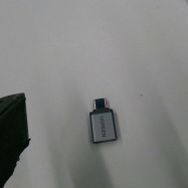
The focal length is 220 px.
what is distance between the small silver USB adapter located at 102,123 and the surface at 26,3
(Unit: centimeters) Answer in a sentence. The distance from the small silver USB adapter located at 102,123 to the surface at 26,3 is 11.8 centimeters.
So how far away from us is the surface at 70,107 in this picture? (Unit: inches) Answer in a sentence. The surface at 70,107 appears at a camera distance of 5.6 inches.
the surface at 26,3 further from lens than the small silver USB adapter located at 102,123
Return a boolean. true
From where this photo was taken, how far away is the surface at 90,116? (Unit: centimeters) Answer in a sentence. The camera is separated from the surface at 90,116 by 13.2 centimeters.
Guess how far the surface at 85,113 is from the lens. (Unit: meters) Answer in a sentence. Along the camera's viewing axis, the surface at 85,113 is 0.139 meters out.
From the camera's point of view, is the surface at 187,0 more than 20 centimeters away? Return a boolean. false
